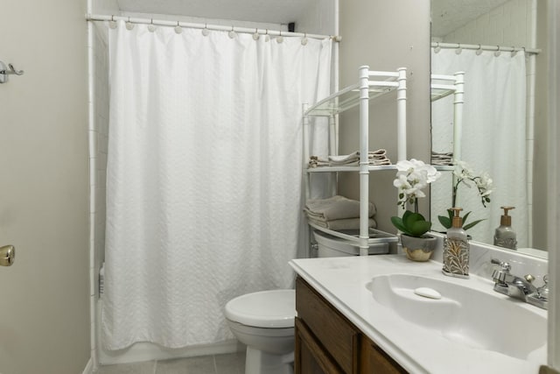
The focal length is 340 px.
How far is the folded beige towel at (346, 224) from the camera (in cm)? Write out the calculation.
Opposite edges: (309, 222), (376, 223)
Physical size ≈ 33.8 cm
Size in pixels = √((376 − 309)² + (223 − 222)²) = 67 px
Distance = focal length × physical size ÷ size in pixels = 340 × 33.8 ÷ 67 = 171.5 cm
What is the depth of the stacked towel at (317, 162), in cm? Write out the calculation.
Opposite edges: (308, 162), (329, 162)
Physical size ≈ 12.4 cm
Size in pixels = 329 − 308 = 21 px
Distance = focal length × physical size ÷ size in pixels = 340 × 12.4 ÷ 21 = 200.8 cm
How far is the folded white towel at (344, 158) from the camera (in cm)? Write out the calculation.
Opposite edges: (328, 160), (359, 155)
Physical size ≈ 15.1 cm
Size in pixels = √((359 − 328)² + (160 − 155)²) = 31 px
Distance = focal length × physical size ÷ size in pixels = 340 × 15.1 ÷ 31 = 165.6 cm
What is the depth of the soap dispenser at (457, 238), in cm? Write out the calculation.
Opposite edges: (457, 207), (455, 276)
Physical size ≈ 21.0 cm
Size in pixels = √((457 − 455)² + (276 − 207)²) = 69 px
Distance = focal length × physical size ÷ size in pixels = 340 × 21.0 ÷ 69 = 103.5 cm
